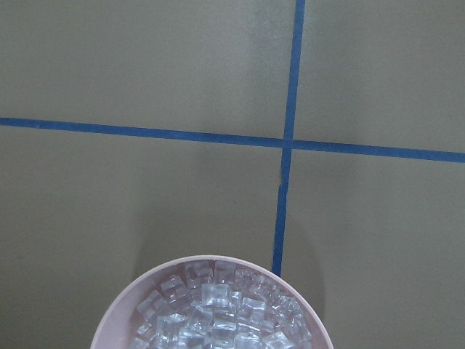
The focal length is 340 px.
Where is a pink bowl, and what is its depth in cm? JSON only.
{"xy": [120, 321], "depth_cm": 29.8}
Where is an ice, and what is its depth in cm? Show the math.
Location: (215, 294)
Edges: (202, 295), (229, 295)
Size in the image = 229 − 202 = 27 px
Physical size ≈ 2.4 cm
Distance from the camera = focal length × physical size / size in the image = 340 × 2.4 / 27 = 30.2 cm
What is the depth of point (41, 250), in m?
0.38
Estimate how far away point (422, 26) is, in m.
0.36
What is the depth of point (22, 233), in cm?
38.6
